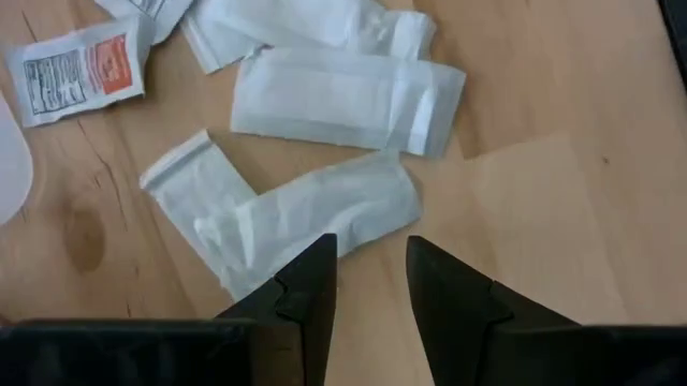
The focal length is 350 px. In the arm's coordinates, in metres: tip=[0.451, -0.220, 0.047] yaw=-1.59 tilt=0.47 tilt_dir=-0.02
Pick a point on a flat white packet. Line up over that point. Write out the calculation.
Flat white packet: pixel (344, 90)
Spot straight below the gripper: (372, 252)
Offset right in the image ≈ -0.010 m
Offset up in the image ≈ 0.063 m
Image right, in the arm's axes = (cos(yaw), sin(yaw)) = (cos(-1.59), sin(-1.59)) = (-0.019, -1.000)
Image up, in the arm's axes = (-sin(yaw), cos(yaw)) = (1.000, -0.019)
Move = offset right × image right + offset up × image up = -0.010 × (-0.019, -1.000) + 0.063 × (1.000, -0.019) = (0.063, 0.009) m
Goal = tip + move = (0.451, -0.220) + (0.063, 0.009) = (0.514, -0.211) m
Distance to move = √(0.063² + 0.009²) = 0.064 m
Already lined up (within 0.02 m)? 0.064 ≥ 0.02, so no
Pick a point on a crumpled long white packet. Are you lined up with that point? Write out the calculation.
Crumpled long white packet: pixel (323, 209)
Spot straight below the gripper: (372, 252)
Offset right in the image ≈ -0.018 m
Offset up in the image ≈ 0.017 m
Image right, in the arm's axes = (cos(yaw), sin(yaw)) = (cos(-1.59), sin(-1.59)) = (-0.019, -1.000)
Image up, in the arm's axes = (-sin(yaw), cos(yaw)) = (1.000, -0.019)
Move = offset right × image right + offset up × image up = -0.018 × (-0.019, -1.000) + 0.017 × (1.000, -0.019) = (0.017, 0.018) m
Goal = tip + move = (0.451, -0.220) + (0.017, 0.018) = (0.468, -0.202) m
Distance to move = √(0.017² + 0.018²) = 0.025 m
Lined up (within 0.02 m)? 0.025 ≥ 0.02, so no
